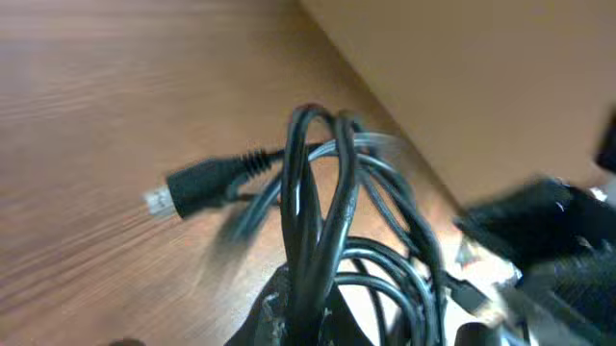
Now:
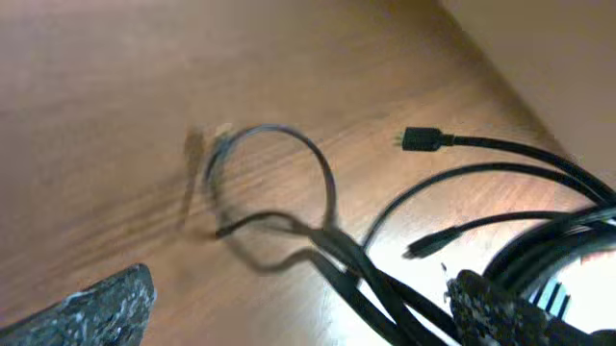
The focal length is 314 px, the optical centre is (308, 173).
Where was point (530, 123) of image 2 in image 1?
[420, 157]
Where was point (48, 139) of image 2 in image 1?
out of view
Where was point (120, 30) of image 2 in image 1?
[32, 50]
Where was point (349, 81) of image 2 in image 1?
[272, 116]
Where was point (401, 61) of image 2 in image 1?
[317, 100]
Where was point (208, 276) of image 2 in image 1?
[132, 309]
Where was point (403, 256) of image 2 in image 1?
hidden
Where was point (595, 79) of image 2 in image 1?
[463, 125]
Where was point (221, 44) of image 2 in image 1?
[147, 74]
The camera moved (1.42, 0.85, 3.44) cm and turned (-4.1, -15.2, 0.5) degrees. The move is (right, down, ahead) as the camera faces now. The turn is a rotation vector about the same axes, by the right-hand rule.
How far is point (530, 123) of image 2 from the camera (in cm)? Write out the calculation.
Match in image 1: (420, 157)
Lens distortion: small
Without the rotation = (420, 157) rotated by (4.1, 15.2, -0.5) degrees = (527, 129)
Disparity in y = 129 − 123 = 6 px, too small to triangulate
Depth ≈ 68.0 cm
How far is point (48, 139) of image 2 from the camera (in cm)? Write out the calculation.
Match in image 1: out of view, so can't triangulate
Depth ≈ 28.3 cm
